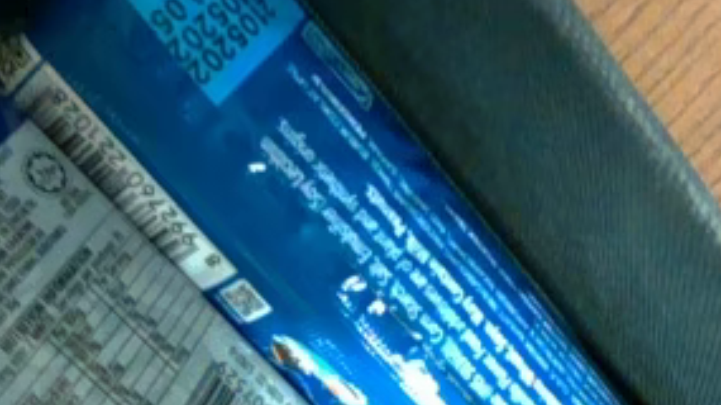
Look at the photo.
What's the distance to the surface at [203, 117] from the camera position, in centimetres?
10.4 centimetres

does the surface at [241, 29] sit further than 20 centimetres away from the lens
nope

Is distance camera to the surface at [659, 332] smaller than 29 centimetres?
yep

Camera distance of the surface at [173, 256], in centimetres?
10.8 centimetres

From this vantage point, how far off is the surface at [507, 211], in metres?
0.129 metres

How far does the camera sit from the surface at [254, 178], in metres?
0.106 metres

